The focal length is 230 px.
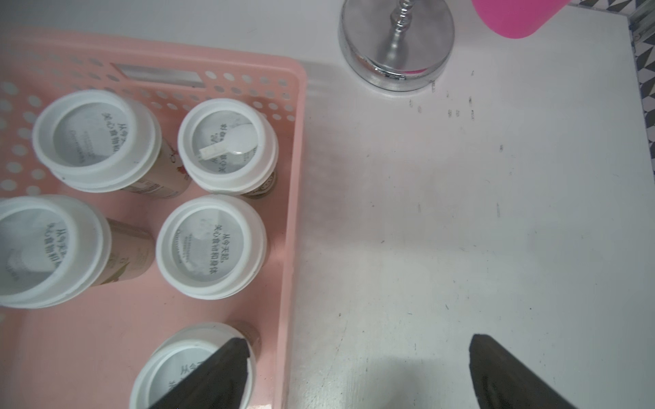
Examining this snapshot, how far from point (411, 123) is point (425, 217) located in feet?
0.370

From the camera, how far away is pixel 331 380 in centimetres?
22.6

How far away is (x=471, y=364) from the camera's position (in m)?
0.089

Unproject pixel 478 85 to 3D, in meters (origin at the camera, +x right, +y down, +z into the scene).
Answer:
(0.183, -0.162, 0.310)

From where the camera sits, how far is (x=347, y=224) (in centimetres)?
25.6

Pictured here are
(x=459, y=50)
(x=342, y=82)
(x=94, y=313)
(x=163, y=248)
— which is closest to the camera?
(x=163, y=248)

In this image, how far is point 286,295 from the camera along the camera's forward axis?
0.157 meters

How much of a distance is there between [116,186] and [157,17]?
232 millimetres

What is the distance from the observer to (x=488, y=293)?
0.851ft

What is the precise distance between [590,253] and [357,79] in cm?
35.2

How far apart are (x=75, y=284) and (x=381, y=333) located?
9.69 inches

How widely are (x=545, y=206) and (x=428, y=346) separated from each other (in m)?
0.221

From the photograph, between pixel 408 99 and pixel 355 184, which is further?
pixel 408 99

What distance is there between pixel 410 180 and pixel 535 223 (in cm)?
16.2

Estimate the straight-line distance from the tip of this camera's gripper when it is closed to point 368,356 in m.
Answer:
0.164

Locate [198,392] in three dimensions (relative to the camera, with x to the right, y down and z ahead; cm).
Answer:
(-4.1, 4.7, 6.5)

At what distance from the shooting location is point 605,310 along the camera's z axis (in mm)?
271

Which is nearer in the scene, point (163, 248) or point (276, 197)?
point (163, 248)

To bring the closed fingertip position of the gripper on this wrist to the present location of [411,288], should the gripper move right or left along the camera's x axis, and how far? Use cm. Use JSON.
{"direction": "right", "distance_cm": 7.1}

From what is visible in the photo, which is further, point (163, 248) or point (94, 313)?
point (94, 313)

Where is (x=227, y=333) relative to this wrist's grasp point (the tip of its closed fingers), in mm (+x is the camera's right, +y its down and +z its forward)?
(-85, 27, 65)

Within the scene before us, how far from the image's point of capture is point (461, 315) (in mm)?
252

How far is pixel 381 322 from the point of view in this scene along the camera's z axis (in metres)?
0.241

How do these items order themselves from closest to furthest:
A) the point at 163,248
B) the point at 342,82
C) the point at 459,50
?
1. the point at 163,248
2. the point at 342,82
3. the point at 459,50

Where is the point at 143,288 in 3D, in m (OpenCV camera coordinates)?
(-0.190, 0.067, 0.219)

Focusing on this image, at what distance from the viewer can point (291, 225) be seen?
6.56 inches

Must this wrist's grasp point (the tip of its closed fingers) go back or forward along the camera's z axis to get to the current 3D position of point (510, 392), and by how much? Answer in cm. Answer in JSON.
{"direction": "back", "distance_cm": 2.7}
